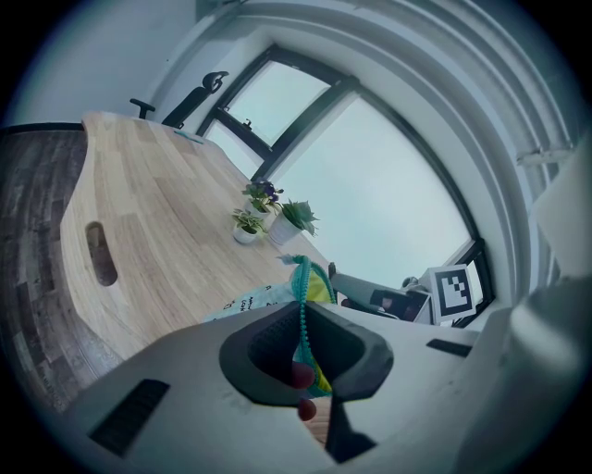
depth from camera for the spot at pixel x=300, y=239 Approximately 0.657m
Which one is closer to the lens, the spot at pixel x=408, y=296 or the spot at pixel x=301, y=249, in this image? The spot at pixel x=408, y=296
What is the distance between the camera and the spot at pixel x=397, y=254? Approximately 0.959m
depth from camera for the spot at pixel x=419, y=164 Approximately 0.775m
For this image, determine the depth of the spot at pixel x=380, y=211. Approximately 0.930m
